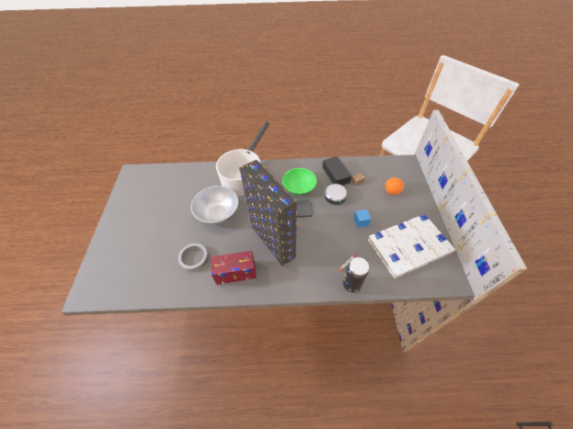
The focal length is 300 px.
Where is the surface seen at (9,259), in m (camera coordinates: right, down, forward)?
(-1.773, 0.286, 1.903)

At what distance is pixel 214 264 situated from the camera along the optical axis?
0.920 m

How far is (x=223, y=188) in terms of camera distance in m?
1.137

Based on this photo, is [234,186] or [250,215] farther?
[234,186]

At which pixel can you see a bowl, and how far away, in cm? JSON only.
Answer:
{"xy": [299, 181], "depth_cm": 121.3}

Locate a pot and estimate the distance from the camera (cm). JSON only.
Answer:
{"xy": [235, 161], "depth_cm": 124.1}

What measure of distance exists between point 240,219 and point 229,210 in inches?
2.24

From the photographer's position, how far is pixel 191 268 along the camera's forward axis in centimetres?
97.2

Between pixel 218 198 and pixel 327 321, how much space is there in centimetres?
94.8

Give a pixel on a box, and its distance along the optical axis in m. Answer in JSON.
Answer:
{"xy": [337, 171], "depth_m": 1.188}

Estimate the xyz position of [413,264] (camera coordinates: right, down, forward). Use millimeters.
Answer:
(414, 162, 965)

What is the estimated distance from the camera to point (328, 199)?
3.706 feet

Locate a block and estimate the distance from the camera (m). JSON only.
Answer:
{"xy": [361, 218], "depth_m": 1.051}

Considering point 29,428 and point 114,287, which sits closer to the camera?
point 114,287

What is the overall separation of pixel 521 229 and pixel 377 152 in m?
1.124

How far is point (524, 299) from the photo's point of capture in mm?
1684

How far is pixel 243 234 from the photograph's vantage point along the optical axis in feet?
3.516

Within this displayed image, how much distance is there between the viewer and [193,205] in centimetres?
109.4

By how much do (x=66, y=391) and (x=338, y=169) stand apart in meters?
1.687

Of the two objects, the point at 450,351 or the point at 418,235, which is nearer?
the point at 418,235

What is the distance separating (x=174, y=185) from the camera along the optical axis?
1.220 m
